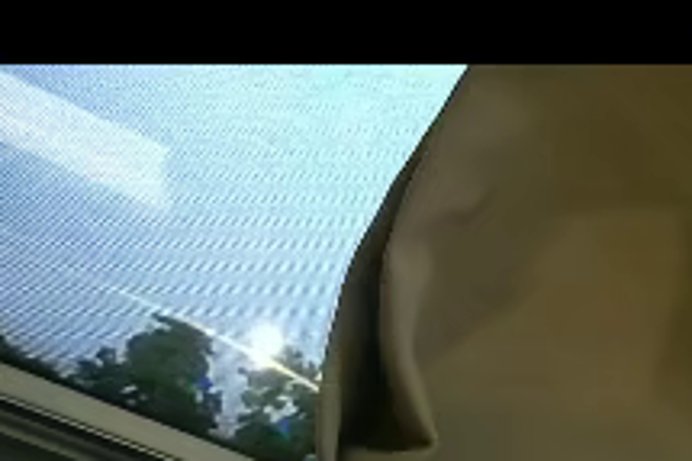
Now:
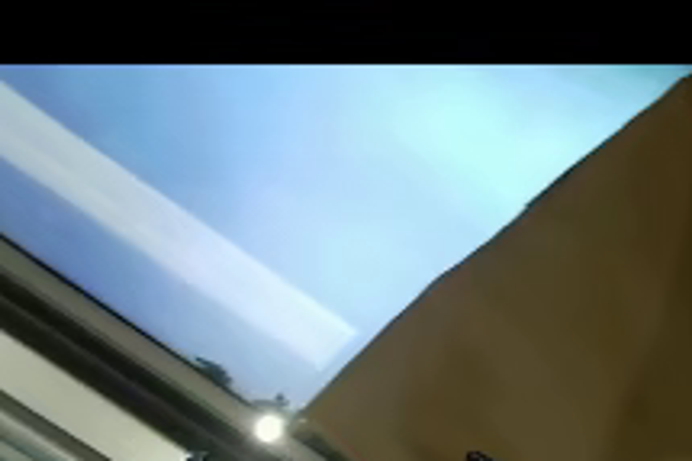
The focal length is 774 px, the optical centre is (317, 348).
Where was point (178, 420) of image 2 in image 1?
[49, 451]
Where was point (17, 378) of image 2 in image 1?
out of view
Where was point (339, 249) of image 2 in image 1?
[216, 166]
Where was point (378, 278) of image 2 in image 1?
[286, 202]
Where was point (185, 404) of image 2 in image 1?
[52, 428]
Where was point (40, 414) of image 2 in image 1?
out of view
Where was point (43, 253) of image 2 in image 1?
out of view
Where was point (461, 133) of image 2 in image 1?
out of view
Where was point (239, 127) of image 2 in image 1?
out of view
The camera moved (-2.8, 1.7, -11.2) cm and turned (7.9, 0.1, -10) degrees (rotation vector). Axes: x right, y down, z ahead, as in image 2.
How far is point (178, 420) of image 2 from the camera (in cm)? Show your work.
Same point in image 1: (49, 451)
Lens distortion: small
Without the rotation = (49, 451) rotated by (-7.9, -0.1, 10) degrees = (17, 512)
Parallax in x = 17 - 178 = -161 px
Pixels from centre = 17 - 317 = -300 px
Depth = (focal length × move right - pixels from centre × move ahead) / parallax = (774 × (-2.8) - (-300) × (-11.2)) / (-161) = (-2167.2 - 3360) / (-161) = -5527.2 / (-161) = 34.3 cm
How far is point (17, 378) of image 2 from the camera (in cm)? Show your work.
Same point in image 1: out of view, so can't triangulate
Estimated depth ≈ 33.2 cm
